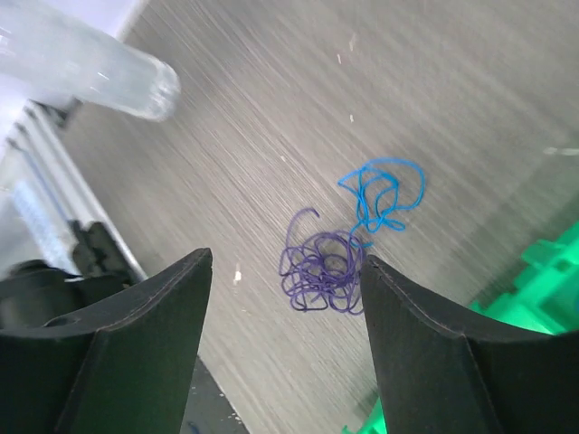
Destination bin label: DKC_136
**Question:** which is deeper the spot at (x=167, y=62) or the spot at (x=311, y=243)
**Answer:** The spot at (x=167, y=62).

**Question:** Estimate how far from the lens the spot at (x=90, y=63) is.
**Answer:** 30.3 centimeters.

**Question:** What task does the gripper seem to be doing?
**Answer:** Picking up tangled stringy items

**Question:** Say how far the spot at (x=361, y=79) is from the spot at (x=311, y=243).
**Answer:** 15.1 centimeters.

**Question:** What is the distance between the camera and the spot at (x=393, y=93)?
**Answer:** 29.4 centimeters.

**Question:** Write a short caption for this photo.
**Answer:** Gripper over blue and purple strands on a table

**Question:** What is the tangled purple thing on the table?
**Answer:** It is a loose bundle of thin purple string or strands.

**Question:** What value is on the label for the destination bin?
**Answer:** The destination bin label reads DKC_136.

